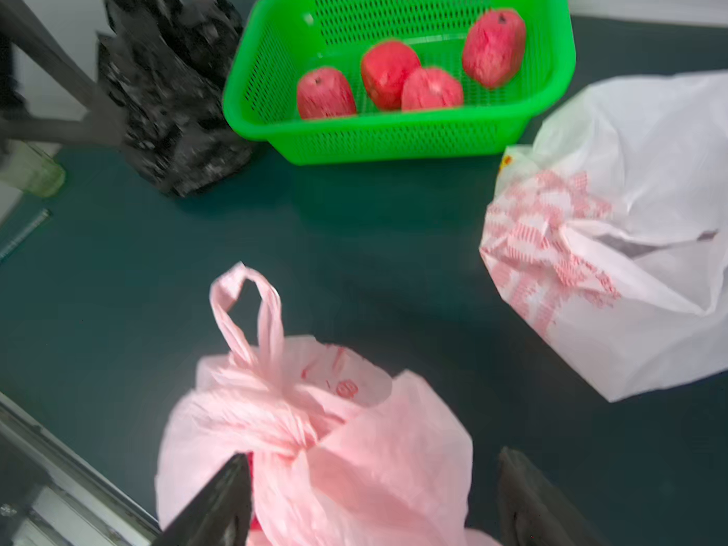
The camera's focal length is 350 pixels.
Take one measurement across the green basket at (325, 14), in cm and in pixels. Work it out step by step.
Real span ≈ 36.1 cm
Opposite edges: (232, 67), (574, 67)
Span in pixels = 574 − 232 = 342 px
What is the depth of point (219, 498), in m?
0.086
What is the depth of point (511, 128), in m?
0.371
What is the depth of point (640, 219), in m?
0.285
